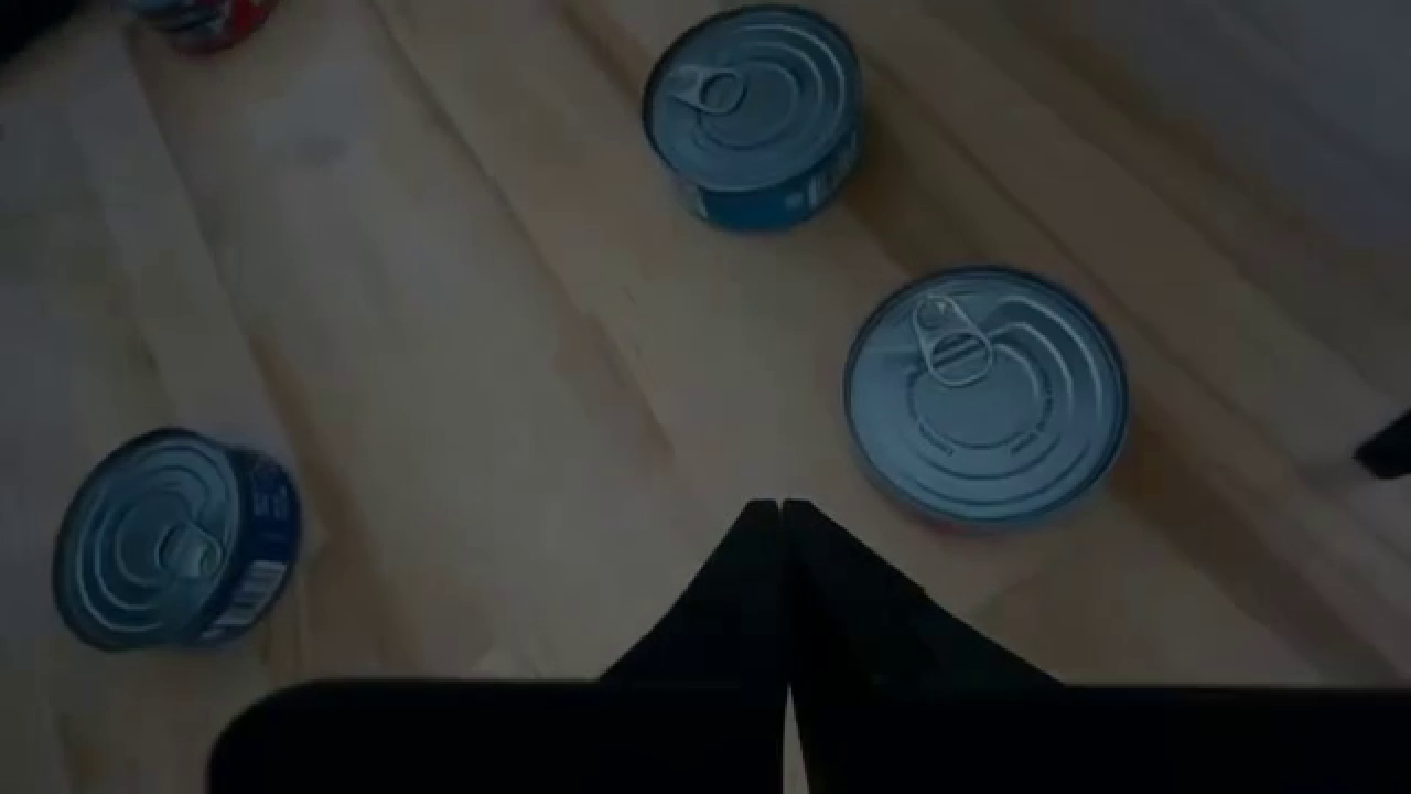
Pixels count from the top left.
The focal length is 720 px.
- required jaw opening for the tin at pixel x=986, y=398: 3.3 inches
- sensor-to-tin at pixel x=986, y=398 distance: 8.8 inches
